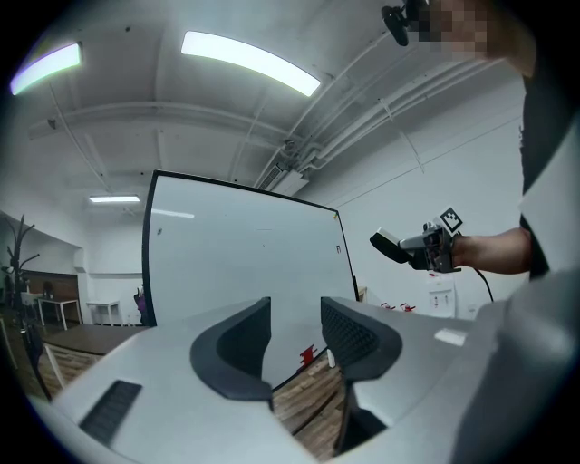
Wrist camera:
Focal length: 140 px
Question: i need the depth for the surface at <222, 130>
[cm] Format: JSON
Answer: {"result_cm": 173.3}

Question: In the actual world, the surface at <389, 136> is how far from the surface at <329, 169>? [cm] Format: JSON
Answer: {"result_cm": 124.6}

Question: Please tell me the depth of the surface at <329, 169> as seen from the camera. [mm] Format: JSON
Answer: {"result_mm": 2562}

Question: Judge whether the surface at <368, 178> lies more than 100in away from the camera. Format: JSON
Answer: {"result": false}

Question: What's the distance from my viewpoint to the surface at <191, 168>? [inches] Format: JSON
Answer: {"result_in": 97.4}

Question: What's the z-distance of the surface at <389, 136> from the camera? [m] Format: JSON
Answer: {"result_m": 1.548}

